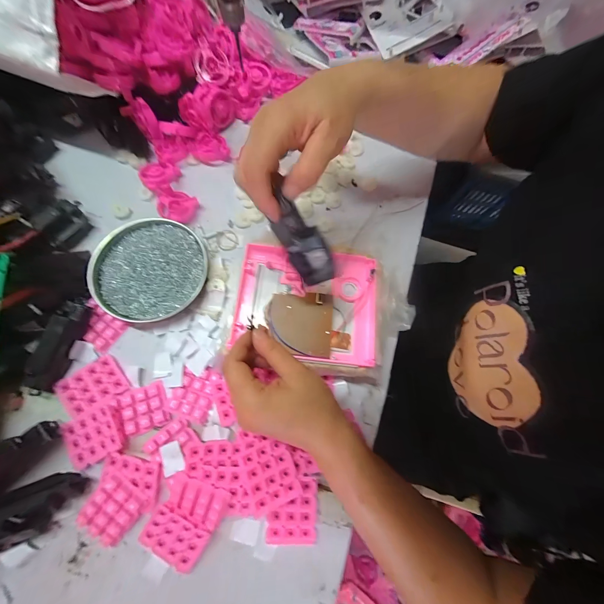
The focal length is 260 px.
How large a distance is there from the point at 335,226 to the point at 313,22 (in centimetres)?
37.2

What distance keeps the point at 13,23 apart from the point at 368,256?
44.3 centimetres

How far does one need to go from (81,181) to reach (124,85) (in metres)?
0.15

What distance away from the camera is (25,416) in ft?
0.91

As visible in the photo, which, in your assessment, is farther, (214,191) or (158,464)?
(214,191)

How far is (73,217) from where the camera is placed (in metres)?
0.33

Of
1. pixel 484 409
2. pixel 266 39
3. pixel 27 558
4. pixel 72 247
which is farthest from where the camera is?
pixel 266 39

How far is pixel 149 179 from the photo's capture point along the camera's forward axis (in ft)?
1.18

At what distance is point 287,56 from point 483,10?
29.5 cm

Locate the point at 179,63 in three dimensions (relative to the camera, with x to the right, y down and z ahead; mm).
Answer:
(-172, -334, 361)

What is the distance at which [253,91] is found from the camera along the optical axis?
411 millimetres

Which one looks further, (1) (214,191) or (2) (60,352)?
(1) (214,191)

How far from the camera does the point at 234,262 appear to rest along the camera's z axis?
355 mm

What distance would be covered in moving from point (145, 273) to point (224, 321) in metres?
0.12

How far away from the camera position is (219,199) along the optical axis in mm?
380

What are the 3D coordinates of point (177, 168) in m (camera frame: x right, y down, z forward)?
(-0.184, -0.197, 0.380)

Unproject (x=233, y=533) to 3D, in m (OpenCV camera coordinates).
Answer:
(-0.071, 0.239, 0.267)

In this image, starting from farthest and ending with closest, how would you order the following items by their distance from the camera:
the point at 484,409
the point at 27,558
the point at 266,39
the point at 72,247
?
the point at 266,39 > the point at 72,247 > the point at 27,558 > the point at 484,409

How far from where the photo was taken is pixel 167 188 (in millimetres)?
353

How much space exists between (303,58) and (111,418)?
0.58m

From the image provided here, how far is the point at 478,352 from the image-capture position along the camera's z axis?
8.87 inches

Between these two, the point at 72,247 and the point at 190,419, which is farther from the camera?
the point at 72,247

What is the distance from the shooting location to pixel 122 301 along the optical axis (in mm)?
320
